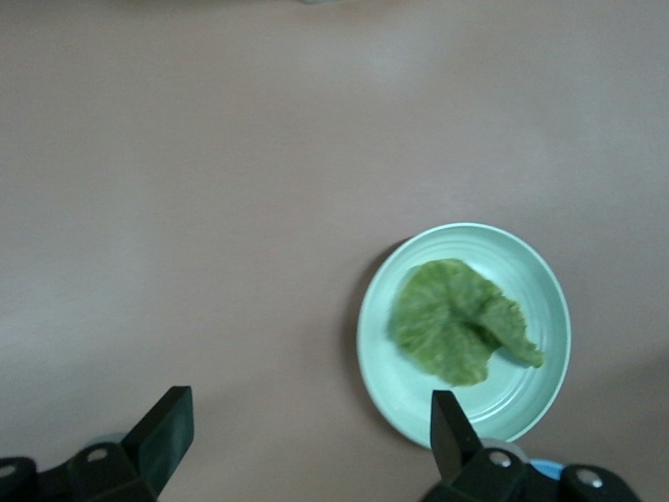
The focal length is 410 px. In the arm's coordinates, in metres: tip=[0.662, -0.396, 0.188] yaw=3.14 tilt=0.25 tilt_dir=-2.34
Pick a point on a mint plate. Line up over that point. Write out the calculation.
Mint plate: at (381, 366)
Going straight down, the gripper lands at: (288, 349)
Error right in the image ~ 0.078 m
Error up in the image ~ -0.017 m
Image right, in the arm's axes = (cos(yaw), sin(yaw)) = (cos(3.14), sin(3.14)) = (-1.000, 0.002)
Image up, in the arm's axes = (-sin(yaw), cos(yaw)) = (-0.002, -1.000)
Move = error right * image right + error up * image up = 0.078 * (-1.000, 0.002) + (-0.017) * (-0.002, -1.000) = (-0.078, 0.017) m
Goal = tip + move = (0.662, -0.396) + (-0.078, 0.017) = (0.584, -0.379) m
Distance to move = sqrt((-0.078)**2 + 0.017**2) = 0.080 m
Already lined up (within 0.02 m)? 0.080 >= 0.02, so no
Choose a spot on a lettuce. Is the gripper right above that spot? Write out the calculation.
Lettuce: at (455, 320)
Going straight down, the gripper lands at: (288, 349)
Error right in the image ~ 0.146 m
Error up in the image ~ 0.020 m
Image right, in the arm's axes = (cos(yaw), sin(yaw)) = (cos(3.14), sin(3.14)) = (-1.000, 0.002)
Image up, in the arm's axes = (-sin(yaw), cos(yaw)) = (-0.002, -1.000)
Move = error right * image right + error up * image up = 0.146 * (-1.000, 0.002) + 0.020 * (-0.002, -1.000) = (-0.146, -0.020) m
Goal = tip + move = (0.662, -0.396) + (-0.146, -0.020) = (0.516, -0.416) m
Distance to move = sqrt((-0.146)**2 + (-0.020)**2) = 0.147 m
Lined up (within 0.02 m)? 0.147 >= 0.02, so no
